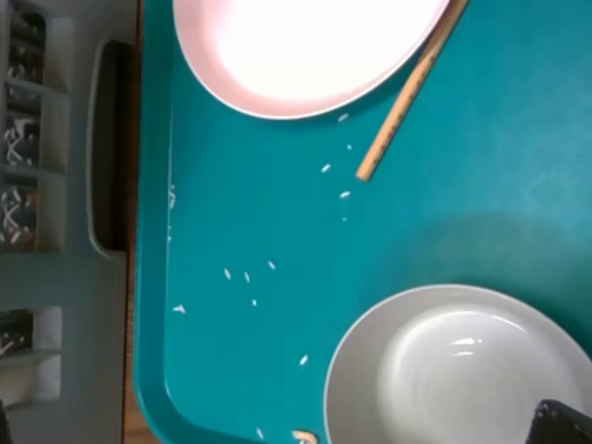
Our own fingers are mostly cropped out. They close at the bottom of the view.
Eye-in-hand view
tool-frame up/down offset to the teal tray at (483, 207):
Down by 2.9 cm
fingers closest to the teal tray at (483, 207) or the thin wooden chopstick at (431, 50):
The teal tray
